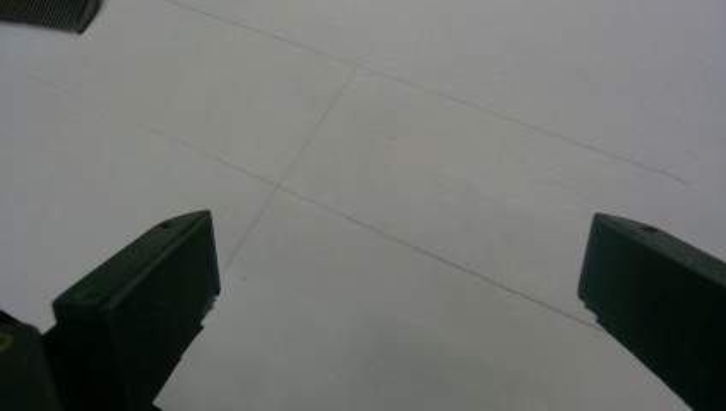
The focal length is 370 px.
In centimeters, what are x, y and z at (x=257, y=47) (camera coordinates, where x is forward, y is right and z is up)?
(23.6, -6.7, 10.1)

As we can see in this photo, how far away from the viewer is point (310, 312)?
0.550 ft

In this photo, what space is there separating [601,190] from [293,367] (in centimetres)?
17.4

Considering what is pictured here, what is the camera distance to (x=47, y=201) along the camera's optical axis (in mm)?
193

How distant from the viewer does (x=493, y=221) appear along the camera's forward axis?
7.28 inches

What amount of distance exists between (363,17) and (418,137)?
10.0cm

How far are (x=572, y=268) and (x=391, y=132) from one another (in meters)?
0.113

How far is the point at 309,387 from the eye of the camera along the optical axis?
0.155 meters

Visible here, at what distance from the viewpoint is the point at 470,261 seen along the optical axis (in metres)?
0.176

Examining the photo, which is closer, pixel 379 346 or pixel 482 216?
pixel 379 346

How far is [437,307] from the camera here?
168mm

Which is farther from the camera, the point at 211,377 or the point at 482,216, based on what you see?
the point at 482,216

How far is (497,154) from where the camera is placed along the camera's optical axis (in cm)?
20.1

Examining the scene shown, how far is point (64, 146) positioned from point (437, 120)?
210mm

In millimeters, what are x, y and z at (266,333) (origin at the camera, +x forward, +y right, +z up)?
(164, -42, -57)

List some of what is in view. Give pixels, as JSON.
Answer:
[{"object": "comb", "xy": [43, 14]}]

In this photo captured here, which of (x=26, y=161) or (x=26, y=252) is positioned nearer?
(x=26, y=252)

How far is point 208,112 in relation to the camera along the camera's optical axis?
0.707 feet
